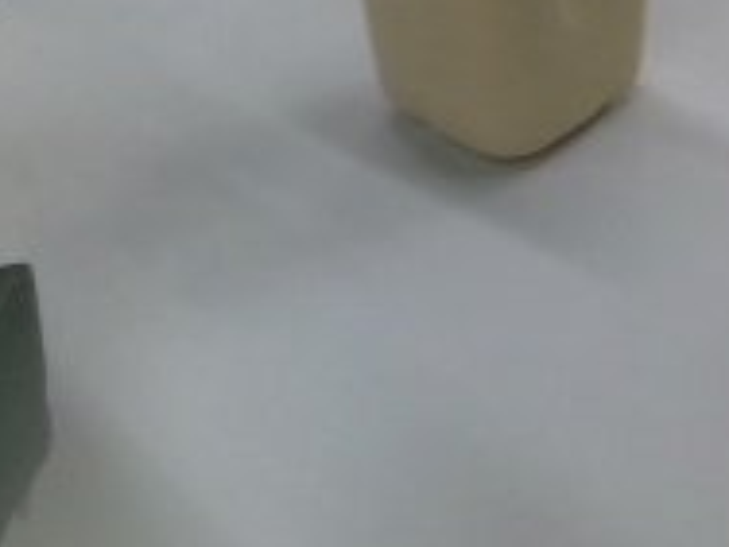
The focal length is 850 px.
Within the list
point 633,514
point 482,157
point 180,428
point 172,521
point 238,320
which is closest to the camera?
point 633,514

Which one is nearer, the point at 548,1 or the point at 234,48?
the point at 548,1

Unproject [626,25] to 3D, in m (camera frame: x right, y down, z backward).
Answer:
(0.090, -0.085, -0.285)

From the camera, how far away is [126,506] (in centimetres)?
22.7

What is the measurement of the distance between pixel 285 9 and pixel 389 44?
0.135 metres

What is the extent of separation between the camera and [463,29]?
26.2 cm

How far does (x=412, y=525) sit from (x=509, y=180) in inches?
5.26

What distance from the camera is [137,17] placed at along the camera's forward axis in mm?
443

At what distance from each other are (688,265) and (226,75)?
223 millimetres

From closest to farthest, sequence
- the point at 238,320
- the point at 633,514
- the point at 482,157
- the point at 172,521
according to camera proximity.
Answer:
the point at 633,514 → the point at 172,521 → the point at 238,320 → the point at 482,157

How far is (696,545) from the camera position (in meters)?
0.193

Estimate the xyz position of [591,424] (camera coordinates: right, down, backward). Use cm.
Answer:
(5.9, 3.9, -22.0)

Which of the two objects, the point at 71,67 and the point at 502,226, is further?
the point at 71,67

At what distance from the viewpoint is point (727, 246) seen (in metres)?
0.256

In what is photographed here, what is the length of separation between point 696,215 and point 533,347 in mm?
75

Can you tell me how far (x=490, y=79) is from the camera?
0.270 meters

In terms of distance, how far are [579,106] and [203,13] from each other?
0.736 ft

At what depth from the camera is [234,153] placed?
33.6 centimetres

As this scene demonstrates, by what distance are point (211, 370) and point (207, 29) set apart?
0.226 m

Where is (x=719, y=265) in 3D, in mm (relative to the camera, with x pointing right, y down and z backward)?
(106, -3, -251)

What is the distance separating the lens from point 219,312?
273 millimetres

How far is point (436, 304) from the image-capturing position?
0.259 meters

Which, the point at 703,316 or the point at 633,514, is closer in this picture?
the point at 633,514
